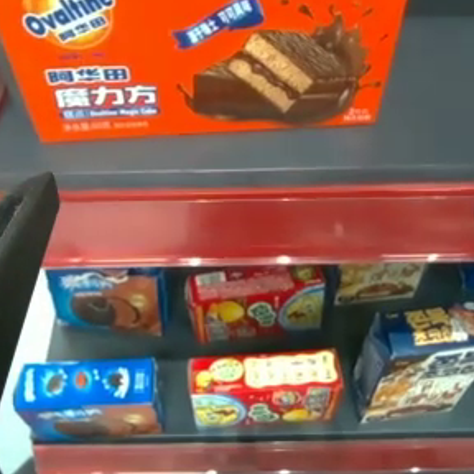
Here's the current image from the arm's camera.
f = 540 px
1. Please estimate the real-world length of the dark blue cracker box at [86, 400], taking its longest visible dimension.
Maybe 12.3 cm.
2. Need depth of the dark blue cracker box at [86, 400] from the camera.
The depth is 45.6 cm.
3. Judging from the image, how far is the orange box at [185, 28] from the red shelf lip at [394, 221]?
11.9 cm
